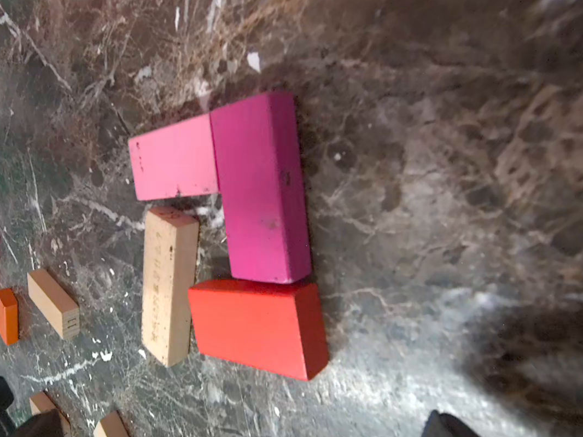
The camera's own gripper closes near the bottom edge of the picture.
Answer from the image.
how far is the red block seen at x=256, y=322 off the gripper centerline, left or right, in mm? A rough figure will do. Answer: 6mm right
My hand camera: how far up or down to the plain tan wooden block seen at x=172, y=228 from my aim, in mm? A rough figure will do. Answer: 10mm up
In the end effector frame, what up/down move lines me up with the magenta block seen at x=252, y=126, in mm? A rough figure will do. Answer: 59mm up
